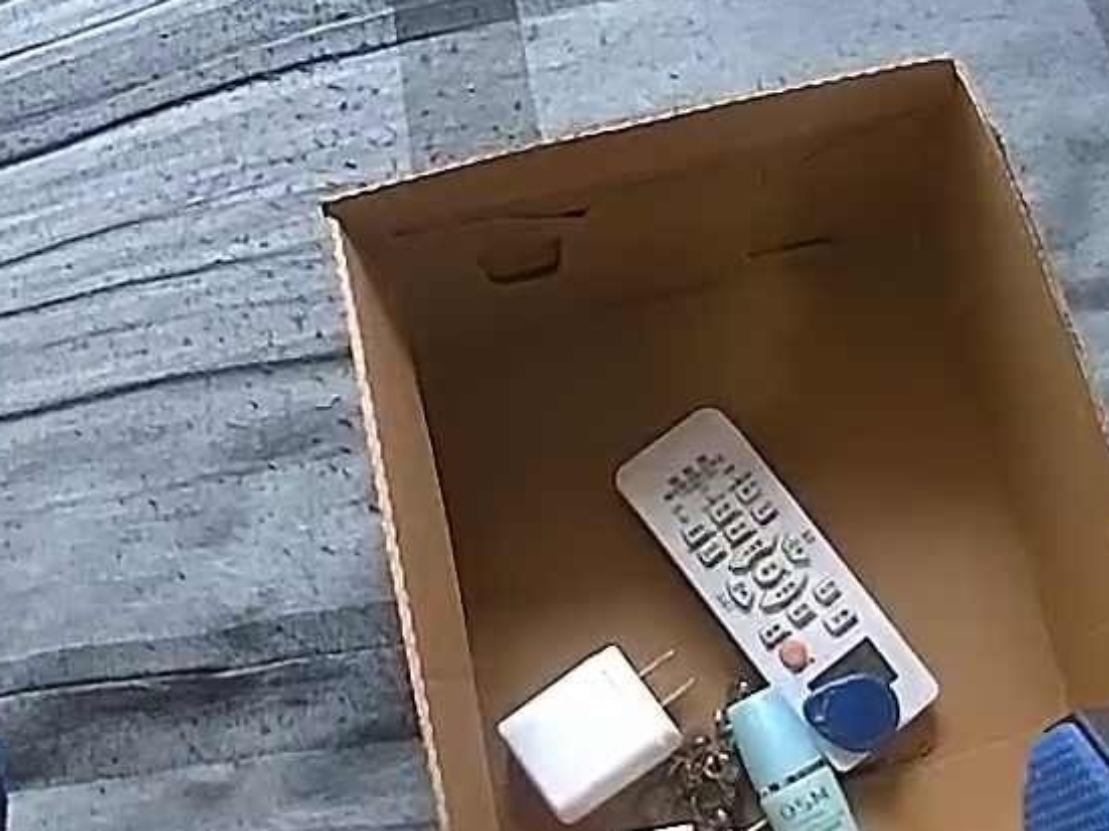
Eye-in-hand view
how wide the small white cube located at [586, 735] is? Roughly is fine.

5 cm.

Length of the straight line joining the white remote control located at [699, 481] and the small white cube located at [586, 735]? Roughly is fine.

10 cm.

